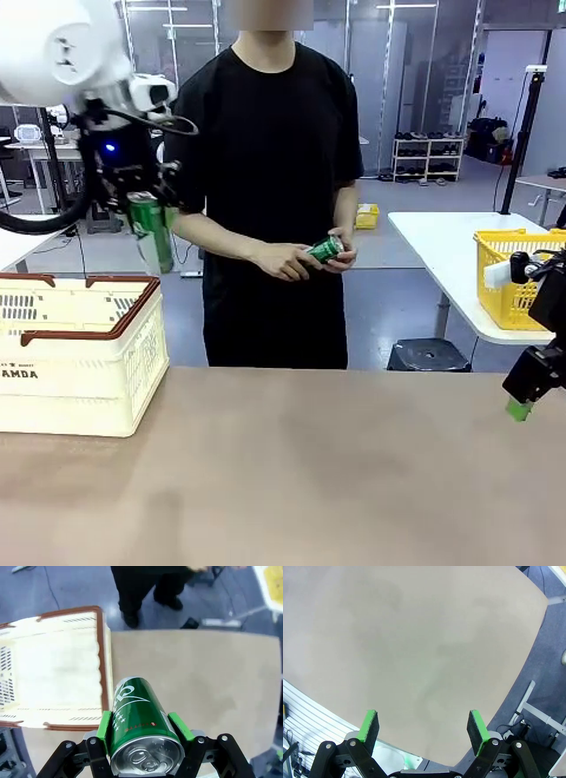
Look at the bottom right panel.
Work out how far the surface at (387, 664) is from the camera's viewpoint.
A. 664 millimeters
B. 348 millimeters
B
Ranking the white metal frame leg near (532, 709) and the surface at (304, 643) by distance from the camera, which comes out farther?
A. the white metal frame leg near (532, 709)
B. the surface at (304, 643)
A
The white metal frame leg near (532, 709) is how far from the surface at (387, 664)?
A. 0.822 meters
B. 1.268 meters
B
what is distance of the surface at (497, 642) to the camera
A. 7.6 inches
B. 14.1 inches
B
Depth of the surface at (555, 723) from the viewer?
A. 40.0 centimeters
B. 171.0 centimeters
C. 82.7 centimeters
C
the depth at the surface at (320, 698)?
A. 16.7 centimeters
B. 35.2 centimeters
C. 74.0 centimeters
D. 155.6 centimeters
B
